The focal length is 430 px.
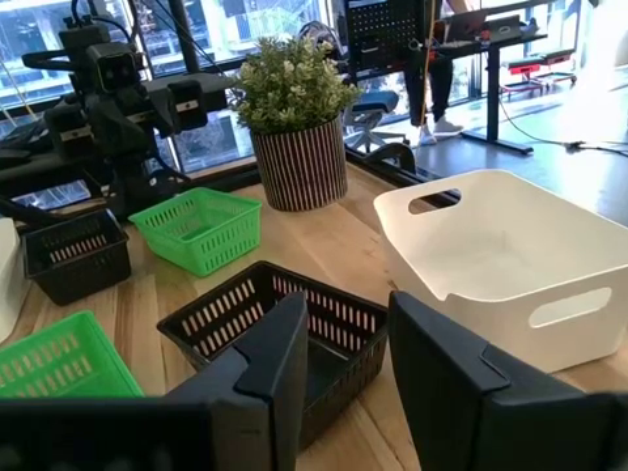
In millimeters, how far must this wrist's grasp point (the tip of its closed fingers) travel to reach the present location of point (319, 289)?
246

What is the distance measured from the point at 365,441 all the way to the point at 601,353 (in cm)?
17.6

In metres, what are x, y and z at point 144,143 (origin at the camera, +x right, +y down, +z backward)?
(-0.208, -0.113, -0.518)

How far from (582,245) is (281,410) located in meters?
0.354

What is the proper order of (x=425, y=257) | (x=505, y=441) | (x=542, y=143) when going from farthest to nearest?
(x=542, y=143) > (x=425, y=257) > (x=505, y=441)

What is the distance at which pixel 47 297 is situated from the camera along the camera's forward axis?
1.677 feet

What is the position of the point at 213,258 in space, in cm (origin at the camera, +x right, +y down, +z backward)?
(-11.8, 2.7, -49.9)

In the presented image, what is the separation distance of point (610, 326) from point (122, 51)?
57.0cm

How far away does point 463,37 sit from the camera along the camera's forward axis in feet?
9.261

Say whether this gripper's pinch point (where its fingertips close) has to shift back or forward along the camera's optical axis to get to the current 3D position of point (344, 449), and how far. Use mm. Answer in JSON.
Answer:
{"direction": "forward", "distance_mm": 161}

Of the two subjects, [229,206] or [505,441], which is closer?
[505,441]

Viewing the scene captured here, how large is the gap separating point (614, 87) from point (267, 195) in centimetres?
482.7

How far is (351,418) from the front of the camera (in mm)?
290

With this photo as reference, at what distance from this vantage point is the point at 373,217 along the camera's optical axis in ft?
1.861

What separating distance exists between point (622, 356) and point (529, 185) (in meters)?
0.162

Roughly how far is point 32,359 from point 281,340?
13.59 inches

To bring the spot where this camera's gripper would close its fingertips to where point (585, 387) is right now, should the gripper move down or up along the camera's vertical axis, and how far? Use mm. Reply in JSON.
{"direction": "down", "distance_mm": 83}

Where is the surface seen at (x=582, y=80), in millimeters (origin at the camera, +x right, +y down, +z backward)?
(2728, -1576, -4312)

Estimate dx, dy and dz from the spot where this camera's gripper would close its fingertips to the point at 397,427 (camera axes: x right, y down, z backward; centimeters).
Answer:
(4.5, 10.7, -16.9)

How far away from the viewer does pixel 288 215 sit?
622mm

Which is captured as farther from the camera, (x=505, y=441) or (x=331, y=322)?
(x=331, y=322)

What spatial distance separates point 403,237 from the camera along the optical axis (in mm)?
440

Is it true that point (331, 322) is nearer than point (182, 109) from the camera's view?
Yes

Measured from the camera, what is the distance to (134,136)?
51.3 centimetres

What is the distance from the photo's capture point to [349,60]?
8.324ft

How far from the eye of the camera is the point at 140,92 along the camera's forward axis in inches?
21.05

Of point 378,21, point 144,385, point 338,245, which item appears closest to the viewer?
point 144,385
